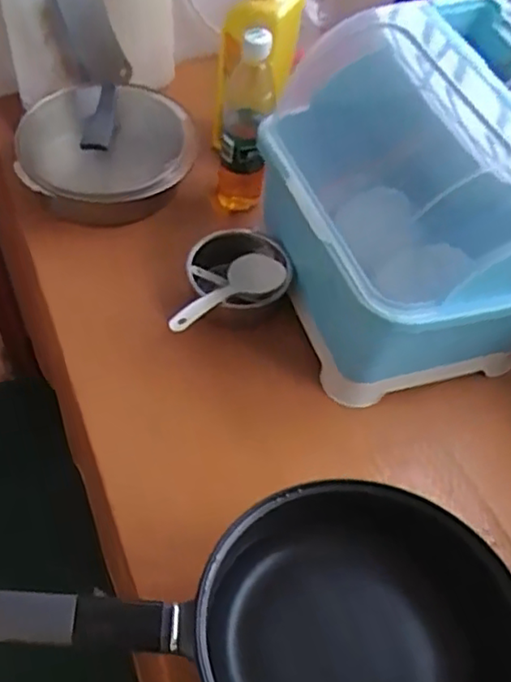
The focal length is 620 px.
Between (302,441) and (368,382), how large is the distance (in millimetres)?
109

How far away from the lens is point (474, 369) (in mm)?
810

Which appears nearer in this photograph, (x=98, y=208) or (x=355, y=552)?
(x=355, y=552)

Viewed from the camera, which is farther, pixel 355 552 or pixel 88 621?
pixel 355 552

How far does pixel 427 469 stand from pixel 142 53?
0.80 meters

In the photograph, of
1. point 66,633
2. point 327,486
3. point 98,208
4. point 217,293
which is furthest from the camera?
point 98,208

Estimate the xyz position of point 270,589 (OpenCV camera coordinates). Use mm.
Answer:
(14, 240, 572)

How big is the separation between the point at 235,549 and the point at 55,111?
73.6 centimetres

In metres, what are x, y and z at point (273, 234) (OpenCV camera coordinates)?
(0.015, -0.131, 0.884)

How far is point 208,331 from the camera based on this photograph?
2.778 feet

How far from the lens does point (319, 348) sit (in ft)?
2.61

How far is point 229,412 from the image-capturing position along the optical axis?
32.65 inches

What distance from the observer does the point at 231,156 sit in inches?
35.46

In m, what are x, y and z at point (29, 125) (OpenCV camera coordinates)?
(-0.356, -0.324, 0.985)

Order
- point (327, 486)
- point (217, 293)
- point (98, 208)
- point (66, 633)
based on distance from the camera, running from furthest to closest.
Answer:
1. point (98, 208)
2. point (217, 293)
3. point (327, 486)
4. point (66, 633)

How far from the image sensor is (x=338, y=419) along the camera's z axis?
786 mm

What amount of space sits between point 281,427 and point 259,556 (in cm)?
24.7

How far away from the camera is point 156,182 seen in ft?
2.93

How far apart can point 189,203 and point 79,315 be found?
24.3 centimetres

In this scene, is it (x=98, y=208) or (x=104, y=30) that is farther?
(x=104, y=30)

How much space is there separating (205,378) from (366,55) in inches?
16.16

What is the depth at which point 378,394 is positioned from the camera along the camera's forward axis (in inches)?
30.57

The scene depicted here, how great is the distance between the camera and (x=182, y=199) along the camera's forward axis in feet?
3.05
